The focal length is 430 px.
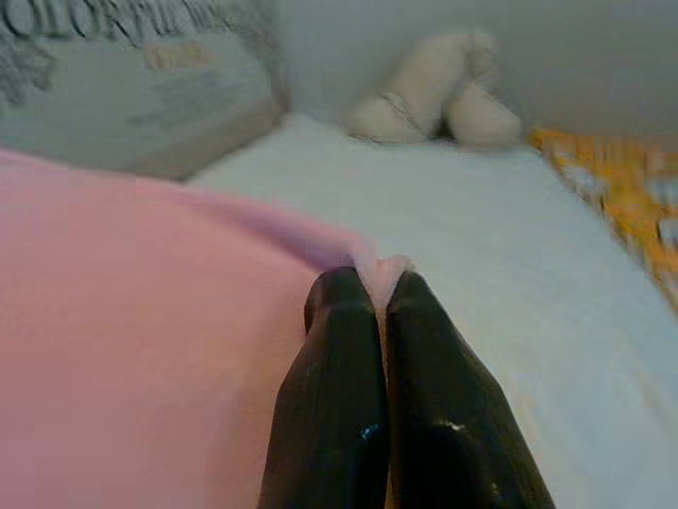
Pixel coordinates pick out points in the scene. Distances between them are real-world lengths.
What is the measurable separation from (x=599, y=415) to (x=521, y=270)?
0.26 m

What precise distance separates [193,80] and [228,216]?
840mm

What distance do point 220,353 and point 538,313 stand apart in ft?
1.66

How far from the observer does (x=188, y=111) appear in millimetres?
844

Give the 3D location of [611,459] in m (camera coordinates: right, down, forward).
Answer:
(0.222, 0.168, 0.348)

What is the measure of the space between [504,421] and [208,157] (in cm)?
92.7

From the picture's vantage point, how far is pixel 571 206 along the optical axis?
844 mm

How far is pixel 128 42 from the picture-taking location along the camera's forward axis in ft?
2.28

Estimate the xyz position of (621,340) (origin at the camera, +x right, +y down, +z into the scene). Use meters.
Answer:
(0.318, 0.100, 0.481)

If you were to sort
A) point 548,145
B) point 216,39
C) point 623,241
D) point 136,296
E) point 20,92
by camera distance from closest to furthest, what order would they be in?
point 136,296, point 20,92, point 623,241, point 216,39, point 548,145

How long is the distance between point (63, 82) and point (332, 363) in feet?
2.29

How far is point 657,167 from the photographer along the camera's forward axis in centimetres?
108.6

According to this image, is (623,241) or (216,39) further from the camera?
(216,39)

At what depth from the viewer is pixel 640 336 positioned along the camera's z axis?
0.49 m

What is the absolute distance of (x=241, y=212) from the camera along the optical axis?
126mm

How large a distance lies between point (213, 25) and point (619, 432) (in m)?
0.99

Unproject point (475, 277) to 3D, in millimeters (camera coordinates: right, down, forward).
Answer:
(186, 35, 586)

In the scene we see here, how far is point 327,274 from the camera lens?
0.09 metres

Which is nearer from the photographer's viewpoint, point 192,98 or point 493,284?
point 493,284

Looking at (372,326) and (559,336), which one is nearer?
(372,326)

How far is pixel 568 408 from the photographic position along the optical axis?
0.39 metres

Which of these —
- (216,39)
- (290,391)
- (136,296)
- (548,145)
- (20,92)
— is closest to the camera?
(290,391)

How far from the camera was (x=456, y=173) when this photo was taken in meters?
0.96
